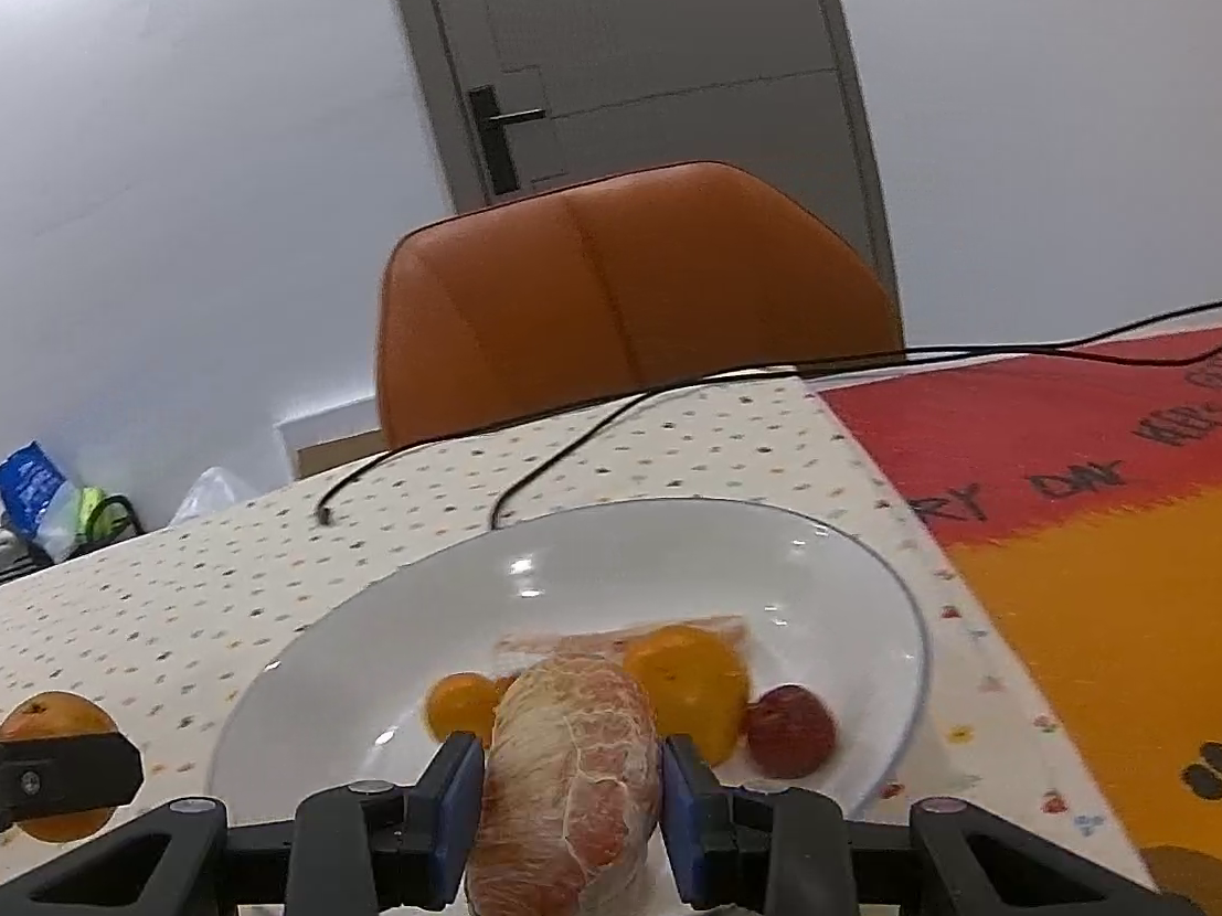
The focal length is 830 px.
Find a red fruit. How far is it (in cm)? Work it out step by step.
Pixel: (789, 730)
Edge pixels: (749, 758), (827, 709)
Size in the image = √((827 - 749)² + (758 - 709)²) = 92 px
Physical size ≈ 2.4 cm
Depth = focal length · physical size / size in the image = 830 · 2.4 / 92 = 21.7 cm
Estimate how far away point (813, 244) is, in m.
0.701
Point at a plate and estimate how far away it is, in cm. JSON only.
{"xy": [353, 663], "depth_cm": 28.4}
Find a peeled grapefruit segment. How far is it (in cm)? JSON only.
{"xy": [565, 807], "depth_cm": 11.8}
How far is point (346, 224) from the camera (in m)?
1.616
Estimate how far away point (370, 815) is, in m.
0.092
